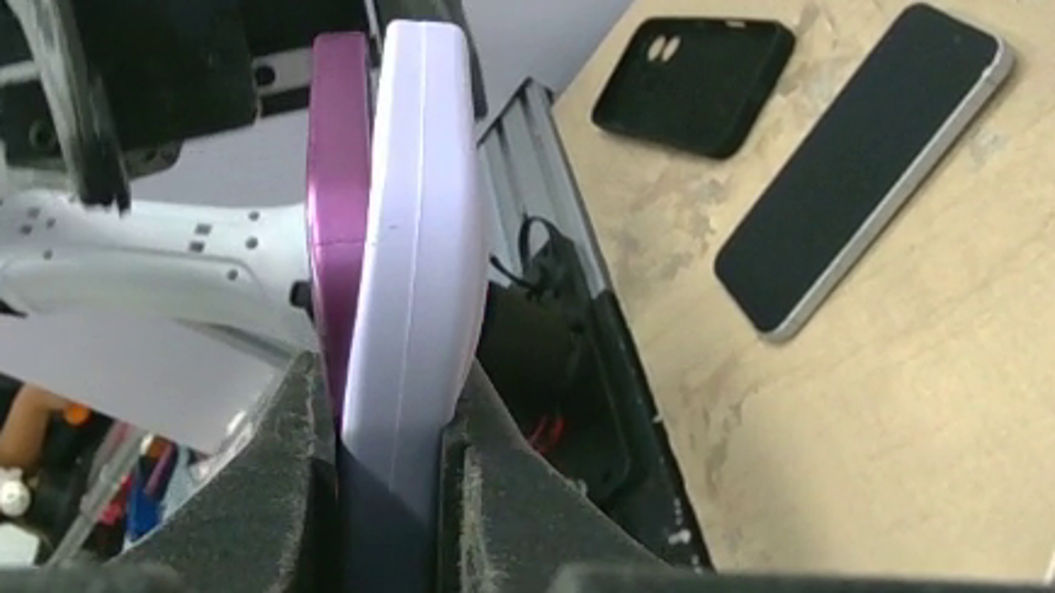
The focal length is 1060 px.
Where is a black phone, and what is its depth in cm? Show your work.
Pixel: (939, 64)
Edge pixels: (742, 310), (970, 25)
Span in pixels = sqrt((970 - 742)**2 + (310 - 25)**2) = 365 px
True span ~ 14.4 cm
Distance = focal length * true span / span in pixels = 1060 * 14.4 / 365 = 41.8 cm
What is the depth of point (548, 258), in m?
0.63
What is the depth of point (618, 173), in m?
0.62
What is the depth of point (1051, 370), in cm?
32.8
